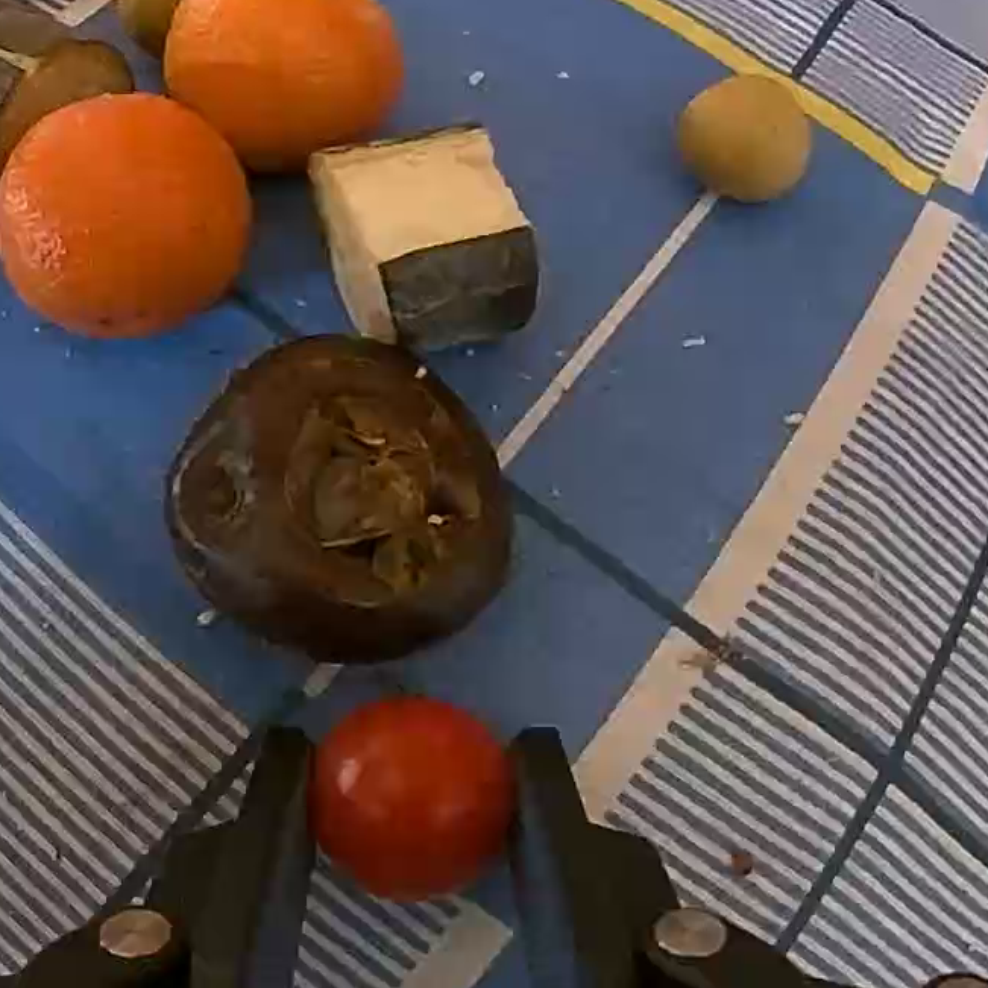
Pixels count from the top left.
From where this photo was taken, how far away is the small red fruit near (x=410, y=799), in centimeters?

The depth is 10.6 cm.

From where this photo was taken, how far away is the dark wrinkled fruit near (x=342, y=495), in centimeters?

The depth is 11.8 cm.

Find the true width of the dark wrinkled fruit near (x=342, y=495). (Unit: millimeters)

About 46 mm across.

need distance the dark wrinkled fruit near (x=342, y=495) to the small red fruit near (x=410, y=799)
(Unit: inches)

They're about 1.5 in apart.

